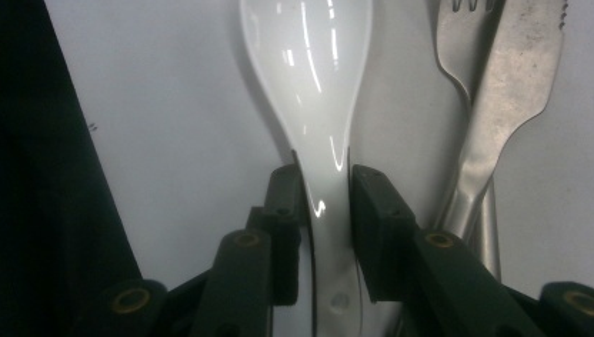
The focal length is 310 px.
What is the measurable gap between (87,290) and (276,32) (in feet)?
0.379

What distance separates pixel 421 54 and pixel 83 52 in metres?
0.125

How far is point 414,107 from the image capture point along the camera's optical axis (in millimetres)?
112

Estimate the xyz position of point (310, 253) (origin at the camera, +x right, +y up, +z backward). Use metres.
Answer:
(0.004, -0.026, -0.093)

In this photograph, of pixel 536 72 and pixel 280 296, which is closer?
pixel 280 296

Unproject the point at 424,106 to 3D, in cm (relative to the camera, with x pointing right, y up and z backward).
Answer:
(4.6, 2.2, -11.2)

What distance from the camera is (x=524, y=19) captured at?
0.100 metres

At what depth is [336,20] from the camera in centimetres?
9.1

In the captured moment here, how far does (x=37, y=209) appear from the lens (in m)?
0.119

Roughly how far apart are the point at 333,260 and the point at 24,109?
0.127 m

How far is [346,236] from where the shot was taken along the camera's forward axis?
9.1cm

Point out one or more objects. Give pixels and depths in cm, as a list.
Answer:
- white spoon [310,76]: 9.1 cm

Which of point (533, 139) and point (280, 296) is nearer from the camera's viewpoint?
point (280, 296)

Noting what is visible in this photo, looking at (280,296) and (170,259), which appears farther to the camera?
(170,259)

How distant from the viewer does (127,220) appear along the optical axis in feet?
0.373

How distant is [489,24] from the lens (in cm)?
10.8

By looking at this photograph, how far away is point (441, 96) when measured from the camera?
112 millimetres

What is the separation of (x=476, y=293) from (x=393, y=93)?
77 millimetres
